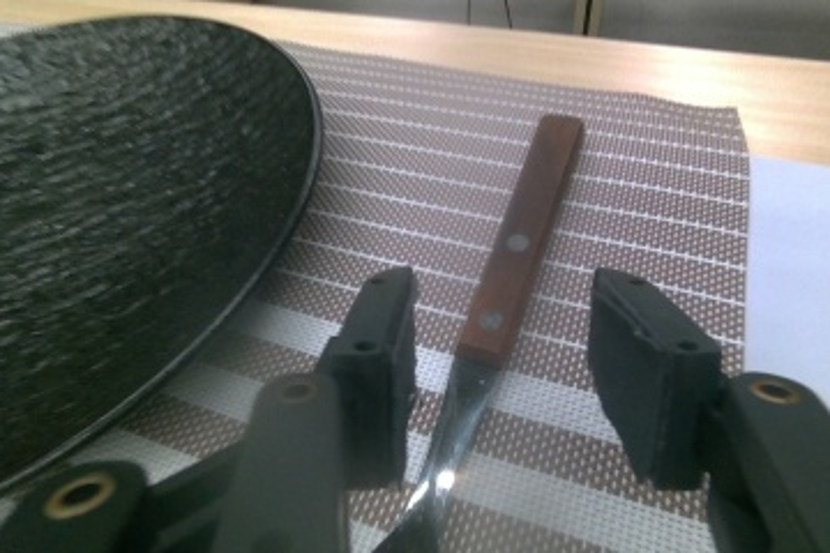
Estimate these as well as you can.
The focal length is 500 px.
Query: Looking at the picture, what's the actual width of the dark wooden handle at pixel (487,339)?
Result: I'd say 1.4 cm.
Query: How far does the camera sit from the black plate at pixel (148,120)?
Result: Its depth is about 18.1 cm.
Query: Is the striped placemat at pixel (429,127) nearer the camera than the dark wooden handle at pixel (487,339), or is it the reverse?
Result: The dark wooden handle is nearer.
